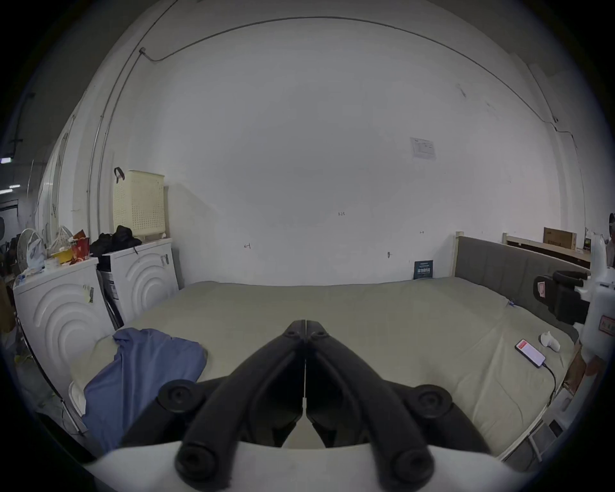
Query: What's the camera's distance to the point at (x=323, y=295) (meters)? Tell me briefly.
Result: The z-distance from the camera to the point at (x=323, y=295) is 1.004 meters.
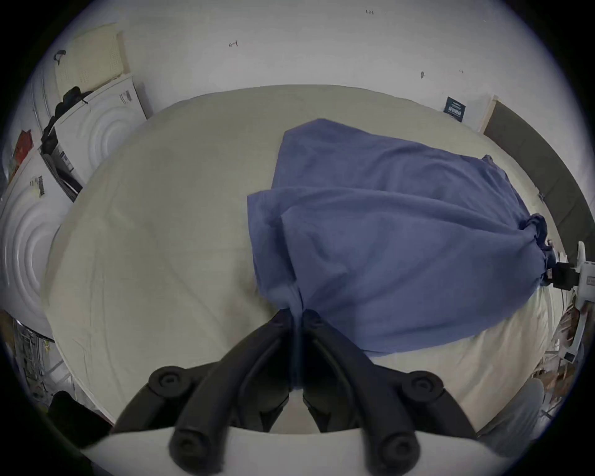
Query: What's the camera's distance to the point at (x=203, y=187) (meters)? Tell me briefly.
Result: The z-distance from the camera to the point at (x=203, y=187) is 0.198 meters.
